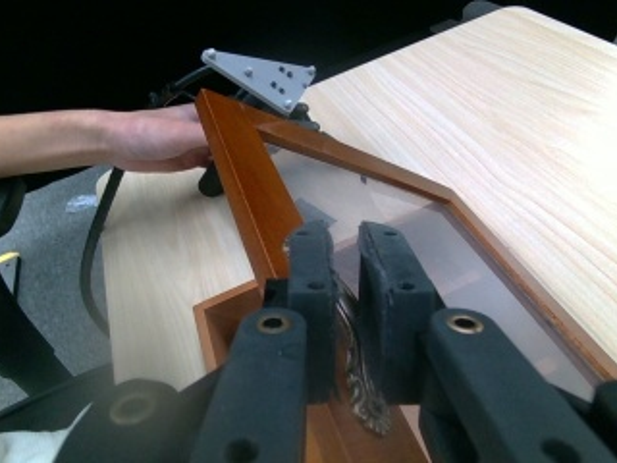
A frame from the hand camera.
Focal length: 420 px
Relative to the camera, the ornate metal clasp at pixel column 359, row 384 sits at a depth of 3.8 inches.
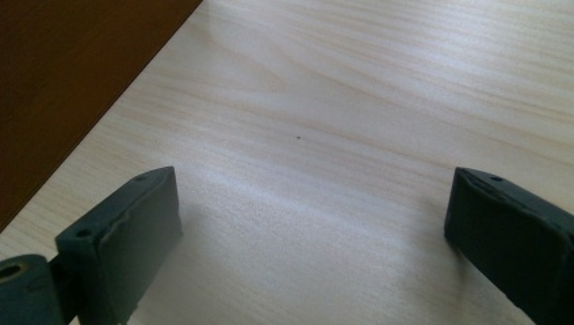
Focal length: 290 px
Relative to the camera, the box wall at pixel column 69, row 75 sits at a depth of 4.0 inches.
